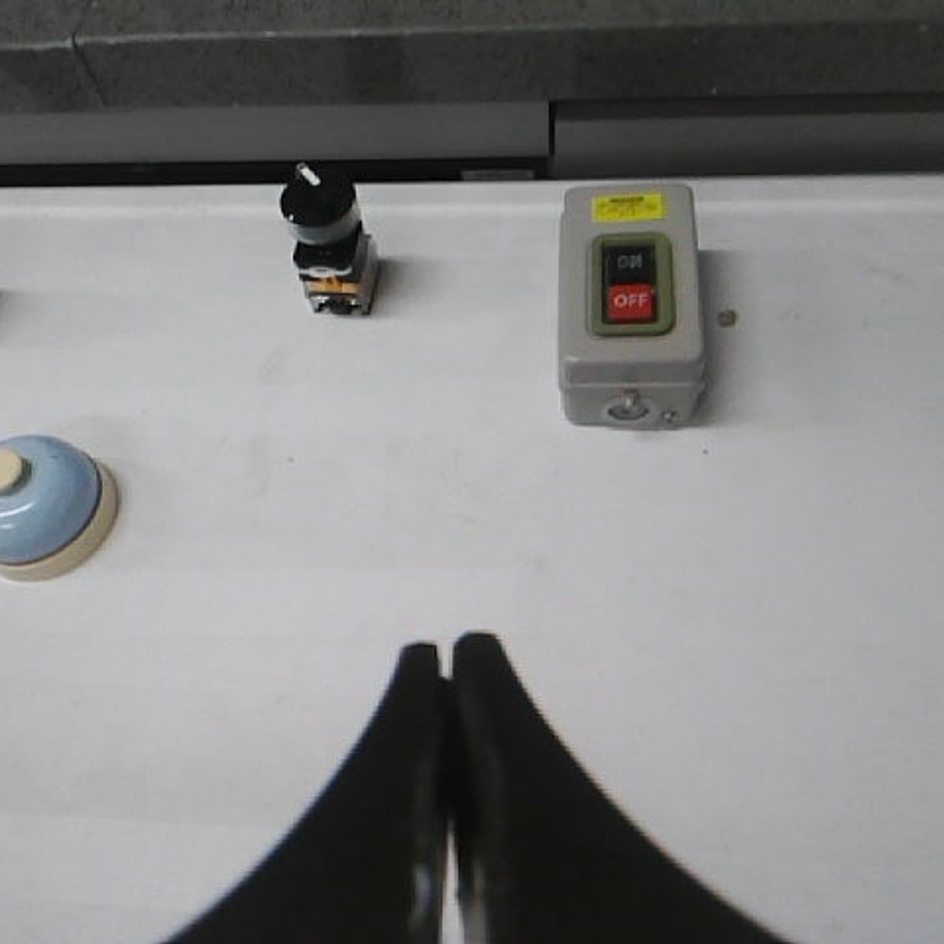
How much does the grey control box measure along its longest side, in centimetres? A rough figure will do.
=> 11
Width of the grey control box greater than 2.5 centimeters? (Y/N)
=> Y
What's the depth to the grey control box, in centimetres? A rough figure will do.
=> 39
